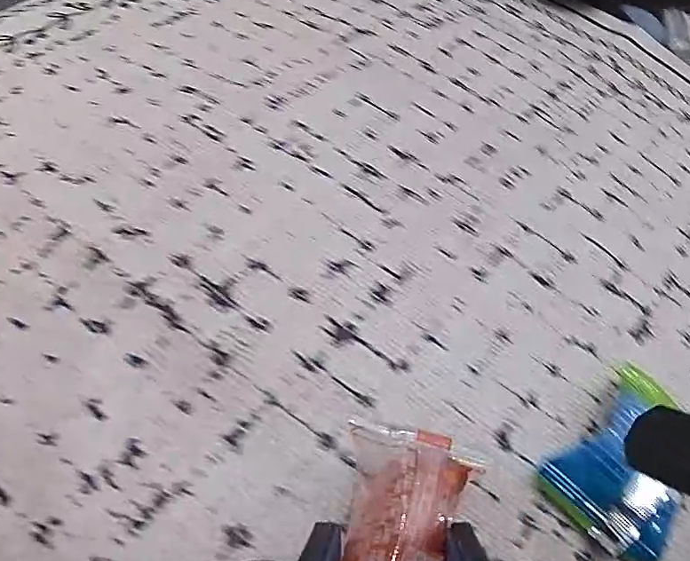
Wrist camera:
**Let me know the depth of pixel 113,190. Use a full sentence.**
The distance from the camera to pixel 113,190 is 25.0 cm.

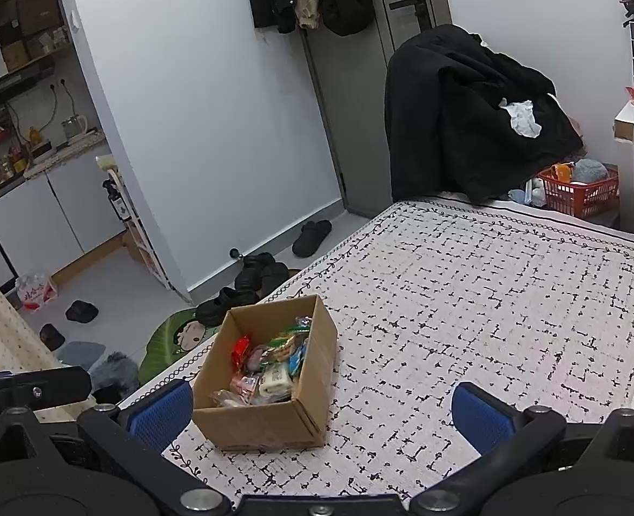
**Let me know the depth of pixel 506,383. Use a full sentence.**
The distance from the camera to pixel 506,383 is 44.0 cm.

